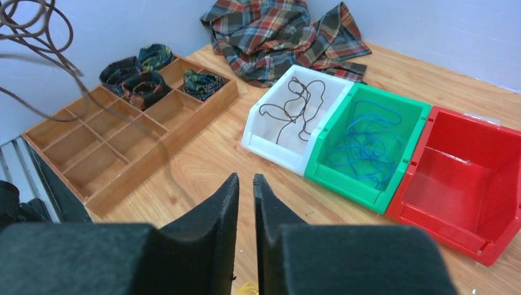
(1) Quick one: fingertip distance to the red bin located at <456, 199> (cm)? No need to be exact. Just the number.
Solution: 38
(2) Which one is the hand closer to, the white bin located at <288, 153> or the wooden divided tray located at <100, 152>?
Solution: white bin
